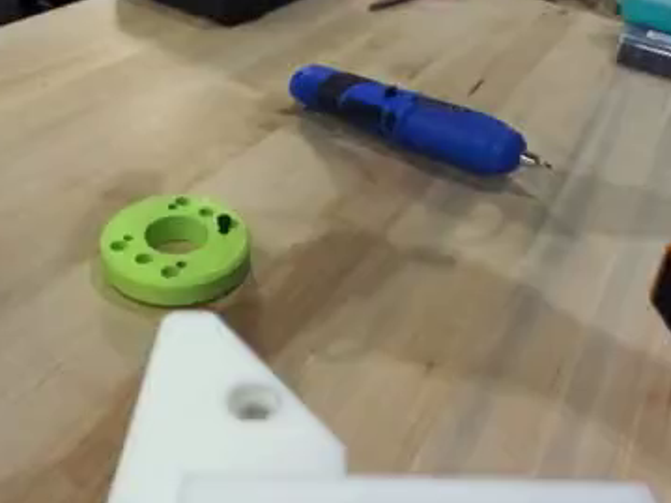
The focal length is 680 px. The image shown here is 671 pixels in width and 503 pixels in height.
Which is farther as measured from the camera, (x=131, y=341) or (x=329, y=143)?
(x=329, y=143)

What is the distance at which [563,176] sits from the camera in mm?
556

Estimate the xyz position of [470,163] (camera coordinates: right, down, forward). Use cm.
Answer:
(10.5, -6.8, 52.7)

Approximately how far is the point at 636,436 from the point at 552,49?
0.54 meters

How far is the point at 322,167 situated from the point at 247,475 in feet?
1.42

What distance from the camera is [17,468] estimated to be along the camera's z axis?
0.30 metres

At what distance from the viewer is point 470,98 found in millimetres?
655

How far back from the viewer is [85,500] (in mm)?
297

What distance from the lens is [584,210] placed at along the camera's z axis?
0.52 m

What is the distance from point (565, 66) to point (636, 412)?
48.0 cm

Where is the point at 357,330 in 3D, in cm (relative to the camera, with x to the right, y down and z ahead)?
(1.3, 4.5, 39.4)

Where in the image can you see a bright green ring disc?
(176, 251)

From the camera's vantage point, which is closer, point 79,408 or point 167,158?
point 79,408

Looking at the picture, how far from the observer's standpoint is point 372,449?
333 millimetres

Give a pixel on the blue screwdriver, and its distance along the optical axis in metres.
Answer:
(404, 111), 0.537 metres

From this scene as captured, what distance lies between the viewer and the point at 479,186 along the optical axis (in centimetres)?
53.1

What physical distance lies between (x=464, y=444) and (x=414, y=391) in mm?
38

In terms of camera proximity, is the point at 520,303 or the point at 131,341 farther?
the point at 520,303

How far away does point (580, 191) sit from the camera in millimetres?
541

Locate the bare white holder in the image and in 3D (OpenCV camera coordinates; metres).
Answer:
(232, 440), at (-0.018, 0.034, 0.123)
